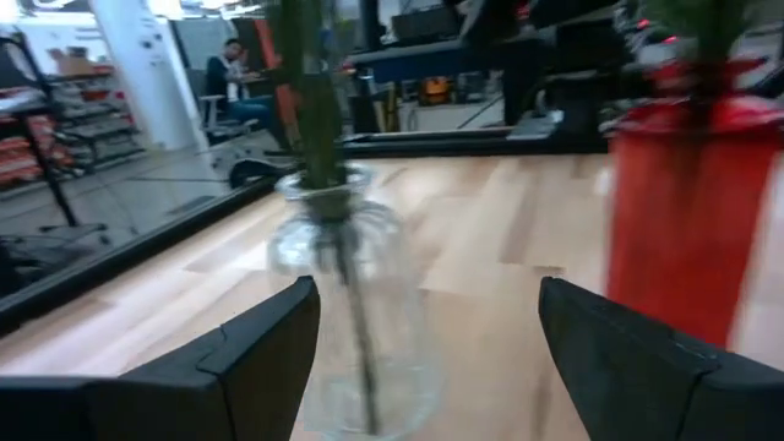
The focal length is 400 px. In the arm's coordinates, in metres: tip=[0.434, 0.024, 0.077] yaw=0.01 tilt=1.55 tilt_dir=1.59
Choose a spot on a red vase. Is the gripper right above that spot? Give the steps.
Red vase: pixel (690, 189)
Going straight down, the gripper lands: below the picture
Gap right in the picture ≈ 0.098 m
Gap up in the picture ≈ 0.044 m
Picture right, in the arm's axes = (cos(yaw), sin(yaw)) = (cos(0.01), sin(0.01)) = (1.000, 0.010)
Picture up, in the arm's axes = (-sin(yaw), cos(yaw)) = (-0.010, 1.000)
Move = gap right · picture right + gap up · picture up = 0.098 · (1.000, 0.010) + 0.044 · (-0.010, 1.000) = (0.098, 0.045) m
Target = tip + move = (0.434, 0.024) + (0.098, 0.045) = (0.532, 0.069) m
Length of the move = √(0.098² + 0.045²) = 0.108 m
Lined up (within 0.02 m)? 0.108 ≥ 0.02, so no
